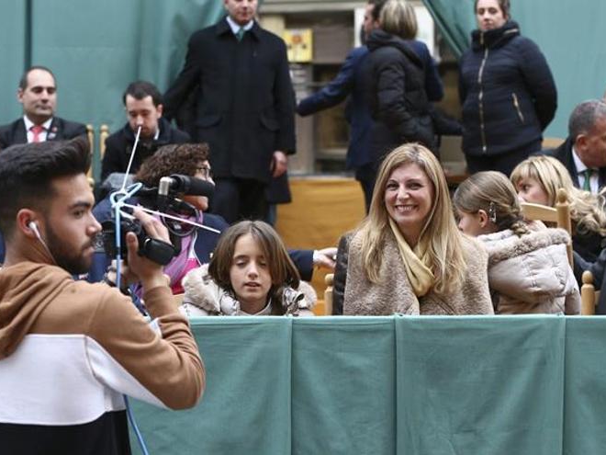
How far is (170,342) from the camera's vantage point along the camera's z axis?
6966 mm

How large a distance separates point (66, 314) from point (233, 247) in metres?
4.81

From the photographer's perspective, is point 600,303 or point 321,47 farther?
point 321,47

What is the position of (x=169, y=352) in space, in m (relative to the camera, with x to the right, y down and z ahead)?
(-0.33, 0.31, 6.80)

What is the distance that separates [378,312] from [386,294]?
0.24 feet

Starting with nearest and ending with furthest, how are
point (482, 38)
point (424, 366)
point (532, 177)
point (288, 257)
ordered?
point (424, 366) → point (288, 257) → point (532, 177) → point (482, 38)

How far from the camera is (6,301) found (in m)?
6.72

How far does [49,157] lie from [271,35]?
38.7ft

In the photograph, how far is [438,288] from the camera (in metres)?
10.9

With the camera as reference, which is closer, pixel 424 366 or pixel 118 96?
pixel 424 366

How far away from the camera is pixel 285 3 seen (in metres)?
20.8

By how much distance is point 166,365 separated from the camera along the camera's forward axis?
6.76 m

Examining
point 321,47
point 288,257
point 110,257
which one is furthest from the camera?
point 321,47

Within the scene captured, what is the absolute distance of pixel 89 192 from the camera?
6.97 metres

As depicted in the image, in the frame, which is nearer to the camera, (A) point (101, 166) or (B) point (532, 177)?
(B) point (532, 177)

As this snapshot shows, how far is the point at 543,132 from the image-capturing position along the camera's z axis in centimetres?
1839

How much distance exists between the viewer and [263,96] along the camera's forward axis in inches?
726

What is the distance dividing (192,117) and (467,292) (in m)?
8.02

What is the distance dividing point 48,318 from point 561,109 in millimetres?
12666

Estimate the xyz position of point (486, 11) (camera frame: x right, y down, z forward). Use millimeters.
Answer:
(1155, -1360, 17450)

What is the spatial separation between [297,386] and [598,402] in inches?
41.9

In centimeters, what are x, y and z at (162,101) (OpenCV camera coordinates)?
(-91, -81, 1789)

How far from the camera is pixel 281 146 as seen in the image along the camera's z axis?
1861 centimetres
